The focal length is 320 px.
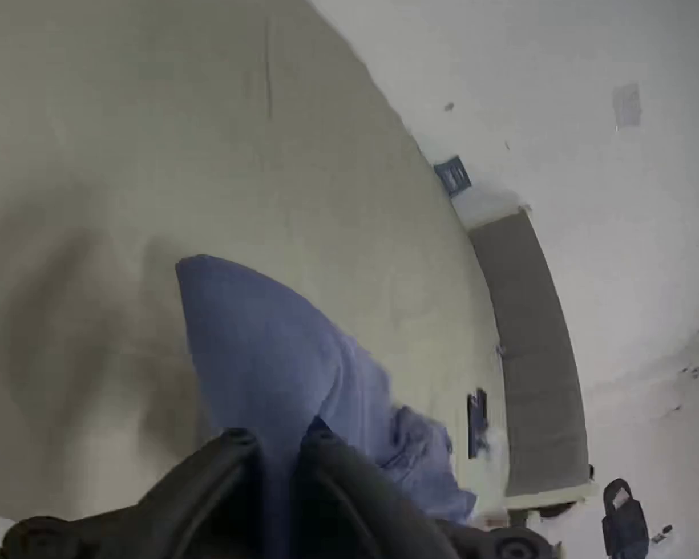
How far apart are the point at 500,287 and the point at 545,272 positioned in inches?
7.89

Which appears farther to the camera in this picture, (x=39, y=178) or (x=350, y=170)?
(x=350, y=170)

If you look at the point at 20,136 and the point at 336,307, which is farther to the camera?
the point at 336,307

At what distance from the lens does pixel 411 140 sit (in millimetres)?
1084

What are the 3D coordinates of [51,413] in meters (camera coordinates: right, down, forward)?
(-0.124, 0.059, 0.089)

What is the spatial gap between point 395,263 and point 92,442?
0.435 meters

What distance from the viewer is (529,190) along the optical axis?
1.369 metres

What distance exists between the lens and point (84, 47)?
0.423 ft

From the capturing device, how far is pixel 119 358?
4.96 inches

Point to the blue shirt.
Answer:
(262, 345)

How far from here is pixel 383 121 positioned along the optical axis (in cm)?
77.9

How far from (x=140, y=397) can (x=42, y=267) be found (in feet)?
0.264

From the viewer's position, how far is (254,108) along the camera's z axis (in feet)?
0.922

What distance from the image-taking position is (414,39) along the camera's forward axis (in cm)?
87.5

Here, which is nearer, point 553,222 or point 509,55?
point 509,55

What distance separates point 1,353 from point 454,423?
66.1cm

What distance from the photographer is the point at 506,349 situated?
1.085m

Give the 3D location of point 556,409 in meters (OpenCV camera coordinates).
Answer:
(0.699, 0.410, 0.891)
